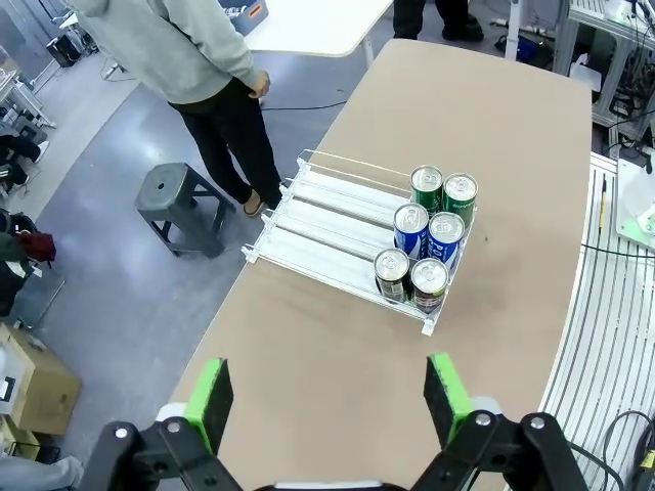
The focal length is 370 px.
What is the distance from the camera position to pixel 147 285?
1837 millimetres

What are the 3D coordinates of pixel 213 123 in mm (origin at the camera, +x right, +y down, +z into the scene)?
(-413, -445, 1215)

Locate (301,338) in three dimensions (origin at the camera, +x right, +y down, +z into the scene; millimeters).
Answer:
(-49, 156, 627)

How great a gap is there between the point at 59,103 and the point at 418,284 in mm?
4746

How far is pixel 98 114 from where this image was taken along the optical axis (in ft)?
9.358

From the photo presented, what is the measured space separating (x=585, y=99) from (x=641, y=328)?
576mm

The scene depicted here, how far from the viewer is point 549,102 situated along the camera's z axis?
0.740 metres

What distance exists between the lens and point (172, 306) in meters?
1.750

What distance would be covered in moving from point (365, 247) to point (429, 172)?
188mm

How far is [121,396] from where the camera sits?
1.570m

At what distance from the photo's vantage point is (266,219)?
72.4 centimetres

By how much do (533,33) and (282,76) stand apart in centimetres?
189.3

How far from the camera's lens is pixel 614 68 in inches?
47.78

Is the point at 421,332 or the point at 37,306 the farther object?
the point at 37,306

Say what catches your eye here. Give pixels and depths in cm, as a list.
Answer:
- grey stool (185,205): 155.2 cm
- dispenser (328,219): 71.5 cm

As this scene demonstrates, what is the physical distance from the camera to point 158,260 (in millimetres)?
1897

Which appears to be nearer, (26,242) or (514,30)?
(514,30)

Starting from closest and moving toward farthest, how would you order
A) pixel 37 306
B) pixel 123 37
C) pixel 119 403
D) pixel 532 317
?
1. pixel 532 317
2. pixel 123 37
3. pixel 119 403
4. pixel 37 306
